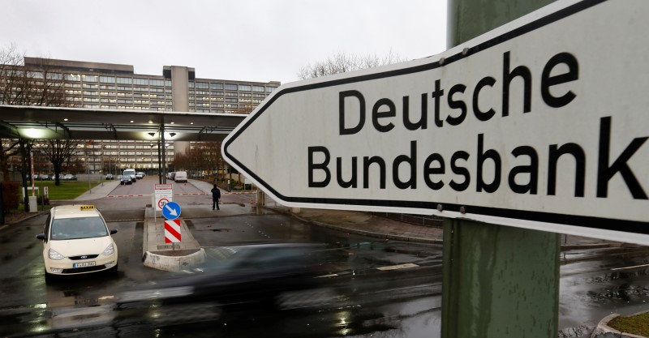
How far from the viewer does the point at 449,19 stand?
1167 mm

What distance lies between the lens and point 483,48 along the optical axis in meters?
1.03

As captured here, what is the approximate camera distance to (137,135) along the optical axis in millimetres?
21562

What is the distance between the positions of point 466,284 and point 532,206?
0.36 m

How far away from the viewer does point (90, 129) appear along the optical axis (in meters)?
19.2

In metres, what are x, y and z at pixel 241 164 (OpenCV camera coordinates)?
(-0.42, -0.02, 1.67)

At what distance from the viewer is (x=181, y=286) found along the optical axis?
8.48m

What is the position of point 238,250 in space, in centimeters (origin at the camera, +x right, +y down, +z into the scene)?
(-321, 305, 1247)

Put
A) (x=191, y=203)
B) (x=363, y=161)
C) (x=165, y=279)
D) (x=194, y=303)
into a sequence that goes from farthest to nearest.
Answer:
(x=191, y=203) → (x=165, y=279) → (x=194, y=303) → (x=363, y=161)

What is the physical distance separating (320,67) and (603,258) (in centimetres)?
1827

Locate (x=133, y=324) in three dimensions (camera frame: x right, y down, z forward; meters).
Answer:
(-3.64, 2.96, 6.32)

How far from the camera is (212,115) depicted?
16125 millimetres

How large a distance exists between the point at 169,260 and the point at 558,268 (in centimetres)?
1116

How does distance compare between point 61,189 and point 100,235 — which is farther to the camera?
point 61,189

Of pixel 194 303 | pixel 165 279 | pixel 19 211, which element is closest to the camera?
pixel 194 303

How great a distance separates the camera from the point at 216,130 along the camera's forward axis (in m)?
20.6

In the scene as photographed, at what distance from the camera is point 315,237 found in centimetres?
1488

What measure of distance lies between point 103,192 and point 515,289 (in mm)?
45522

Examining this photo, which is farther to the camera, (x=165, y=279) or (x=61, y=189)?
(x=61, y=189)

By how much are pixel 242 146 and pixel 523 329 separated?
53.6 inches

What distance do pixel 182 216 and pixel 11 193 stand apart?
397 inches

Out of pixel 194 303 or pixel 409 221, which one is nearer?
pixel 194 303

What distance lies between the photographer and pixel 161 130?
19.3 meters
